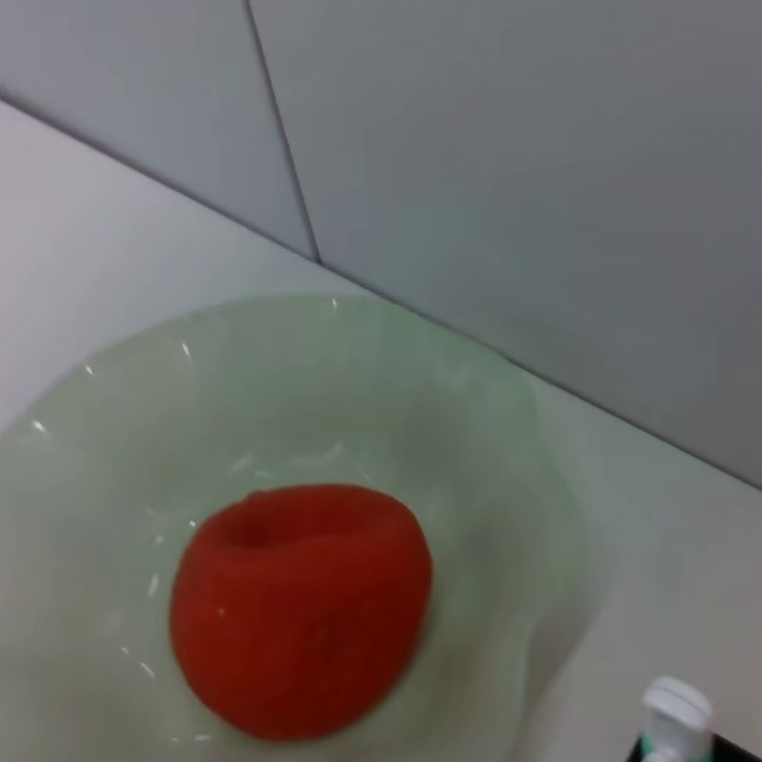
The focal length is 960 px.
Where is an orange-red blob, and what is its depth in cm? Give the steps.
Pixel: (300, 591)
Endpoints: (170, 611), (424, 611)
Size in pixels = 424 - 170 = 254 px
Real size ≈ 8.1 cm
Depth = focal length × real size / size in pixels = 960 × 8.1 / 254 = 30.6 cm
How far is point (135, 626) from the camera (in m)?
0.34
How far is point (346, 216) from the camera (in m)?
0.44
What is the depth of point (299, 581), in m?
0.30
